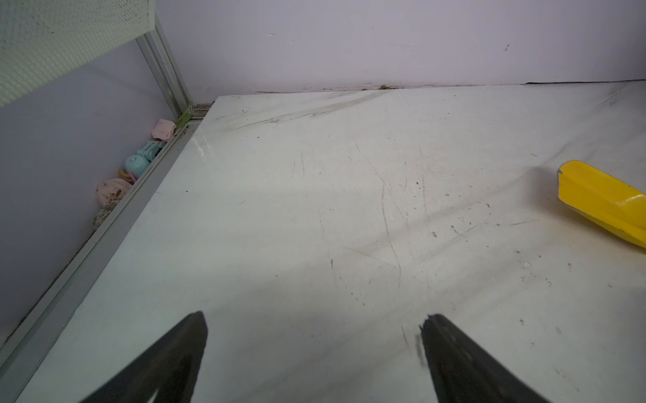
In camera coordinates, the spot at x=149, y=315 has a depth of 6.9 inches.
Relative to the camera, the spot at x=237, y=82 sits at a depth of 15.8 inches.
The distance from the spot at x=520, y=48 to the spot at x=237, y=82 is 17.8 inches.
The depth of the spot at x=355, y=369 is 5.7 inches.
Looking through the camera, the spot at x=332, y=158 is about 11.2 inches away.
The estimated distance from the spot at x=355, y=369 to the spot at x=253, y=366 is 2.6 inches.
The distance from the camera to the spot at x=253, y=366 is 5.9 inches.
